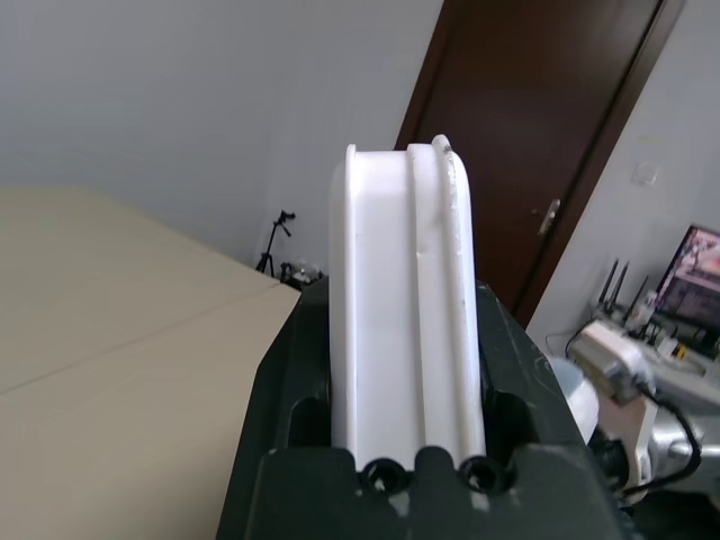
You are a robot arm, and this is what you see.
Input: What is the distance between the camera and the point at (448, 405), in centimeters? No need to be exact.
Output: 8
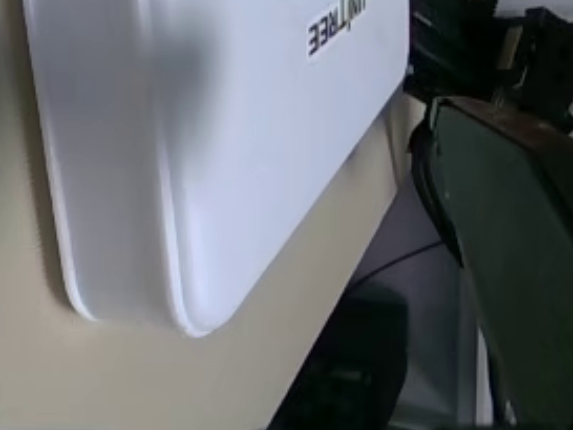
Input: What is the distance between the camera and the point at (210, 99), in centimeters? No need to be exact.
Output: 15
